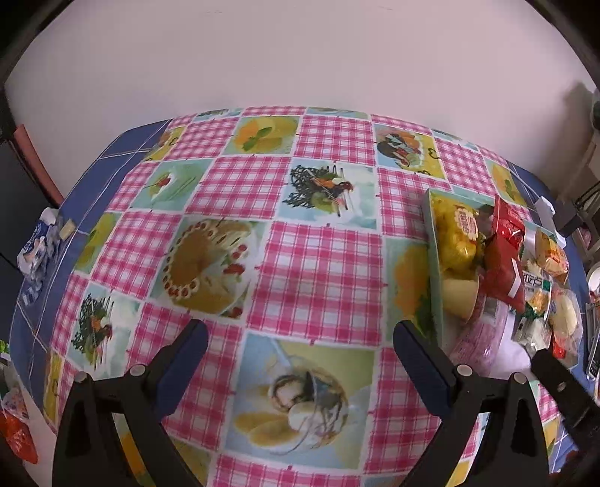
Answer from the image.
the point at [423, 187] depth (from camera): 28.9cm
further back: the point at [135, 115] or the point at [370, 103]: the point at [135, 115]
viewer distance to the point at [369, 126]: 34.9cm
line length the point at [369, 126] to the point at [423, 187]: 15.3cm
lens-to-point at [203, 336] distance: 10.1cm
